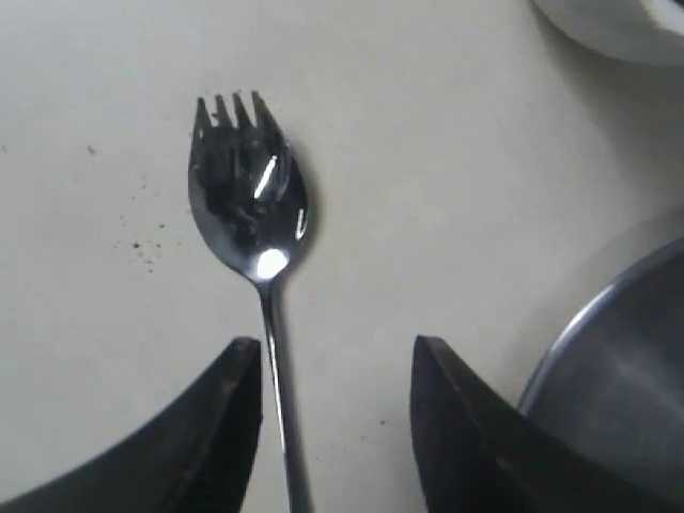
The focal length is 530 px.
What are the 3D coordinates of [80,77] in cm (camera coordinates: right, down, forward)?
(-8.5, -5.1, 17.4)

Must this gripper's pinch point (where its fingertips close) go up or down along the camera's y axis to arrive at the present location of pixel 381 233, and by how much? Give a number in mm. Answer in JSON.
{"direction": "up", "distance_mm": 32}

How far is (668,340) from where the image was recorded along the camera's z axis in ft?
0.607

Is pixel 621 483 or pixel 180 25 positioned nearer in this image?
pixel 621 483

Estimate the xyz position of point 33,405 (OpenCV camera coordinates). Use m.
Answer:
(-0.108, 0.060, 0.187)

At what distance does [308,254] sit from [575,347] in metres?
0.096

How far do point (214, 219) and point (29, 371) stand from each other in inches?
3.37

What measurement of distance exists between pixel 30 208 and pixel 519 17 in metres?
0.176

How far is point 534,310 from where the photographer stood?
190mm

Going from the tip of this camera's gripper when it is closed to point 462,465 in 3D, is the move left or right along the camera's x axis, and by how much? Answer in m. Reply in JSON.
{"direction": "right", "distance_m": 0.019}

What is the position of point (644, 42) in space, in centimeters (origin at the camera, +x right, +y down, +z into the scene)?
(7.3, -4.6, 12.7)

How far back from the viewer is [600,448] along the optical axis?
0.634 ft

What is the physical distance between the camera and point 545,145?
18.4 cm

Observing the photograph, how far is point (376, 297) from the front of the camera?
188mm

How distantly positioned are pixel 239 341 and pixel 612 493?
0.243 ft

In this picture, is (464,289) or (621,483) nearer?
(621,483)

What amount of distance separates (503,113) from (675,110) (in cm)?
6.1

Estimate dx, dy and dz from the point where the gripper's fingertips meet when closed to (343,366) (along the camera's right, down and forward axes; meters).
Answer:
(0.002, 0.016, 0.070)

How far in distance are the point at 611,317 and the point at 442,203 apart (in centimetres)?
6.7

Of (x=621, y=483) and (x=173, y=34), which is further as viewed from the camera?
(x=173, y=34)

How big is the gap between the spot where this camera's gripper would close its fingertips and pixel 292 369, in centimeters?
7.3

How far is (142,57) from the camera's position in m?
0.174

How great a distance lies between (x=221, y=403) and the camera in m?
0.087

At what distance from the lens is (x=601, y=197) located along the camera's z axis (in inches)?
7.37

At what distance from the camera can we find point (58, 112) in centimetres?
17.5
